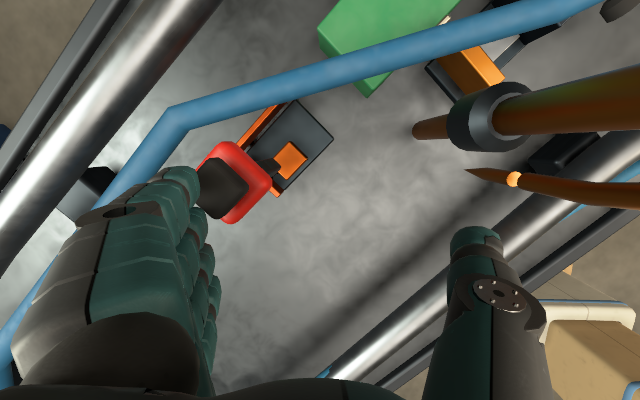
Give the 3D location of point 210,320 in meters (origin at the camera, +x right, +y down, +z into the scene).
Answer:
(-0.067, 0.074, 0.152)

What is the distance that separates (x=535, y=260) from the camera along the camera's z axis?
0.539 metres

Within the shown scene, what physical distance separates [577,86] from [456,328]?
0.588 ft

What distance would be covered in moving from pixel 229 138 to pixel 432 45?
15.39 inches

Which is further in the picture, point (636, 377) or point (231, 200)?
point (636, 377)

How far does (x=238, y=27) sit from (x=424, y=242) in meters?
0.568

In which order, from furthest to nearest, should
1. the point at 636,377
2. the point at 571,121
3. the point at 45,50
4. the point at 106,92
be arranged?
the point at 45,50 > the point at 636,377 > the point at 106,92 > the point at 571,121

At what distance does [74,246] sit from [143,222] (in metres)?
0.016

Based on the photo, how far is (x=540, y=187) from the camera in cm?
27.4

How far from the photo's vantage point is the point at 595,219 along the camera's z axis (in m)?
0.514

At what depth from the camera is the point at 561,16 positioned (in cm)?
27.7

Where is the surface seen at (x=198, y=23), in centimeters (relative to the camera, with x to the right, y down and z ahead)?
(-15.7, -22.8, 32.1)

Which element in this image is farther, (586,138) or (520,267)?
(520,267)

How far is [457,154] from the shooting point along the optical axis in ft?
1.631

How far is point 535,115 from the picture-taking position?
18.7 centimetres

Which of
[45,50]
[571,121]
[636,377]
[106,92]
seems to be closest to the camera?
[571,121]

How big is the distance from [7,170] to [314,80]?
0.708 metres

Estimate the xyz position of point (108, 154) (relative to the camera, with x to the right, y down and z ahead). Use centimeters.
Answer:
(-44.9, -9.7, 52.7)

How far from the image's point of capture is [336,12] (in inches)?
14.76

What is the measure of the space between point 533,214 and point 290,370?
2.062ft

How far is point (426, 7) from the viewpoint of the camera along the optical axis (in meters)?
0.368

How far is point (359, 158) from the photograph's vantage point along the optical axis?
0.507 metres

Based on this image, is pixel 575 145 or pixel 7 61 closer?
pixel 575 145
